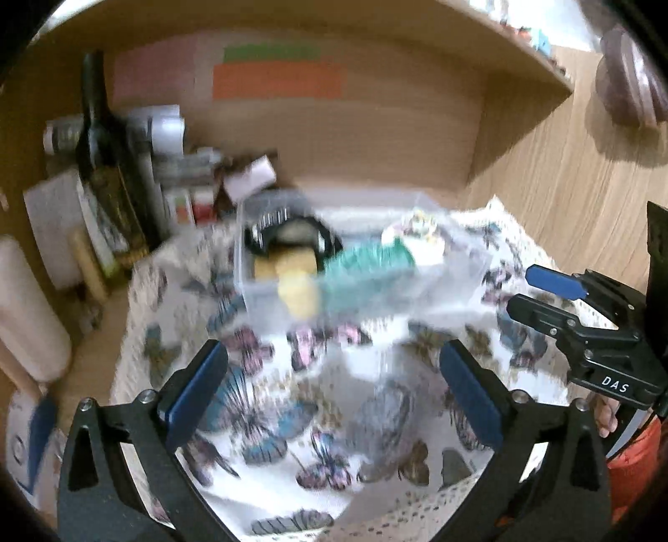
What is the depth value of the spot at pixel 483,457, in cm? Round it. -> around 14 cm
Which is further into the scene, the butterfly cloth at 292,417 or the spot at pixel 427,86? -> the spot at pixel 427,86
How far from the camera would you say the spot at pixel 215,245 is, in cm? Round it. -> around 29 cm
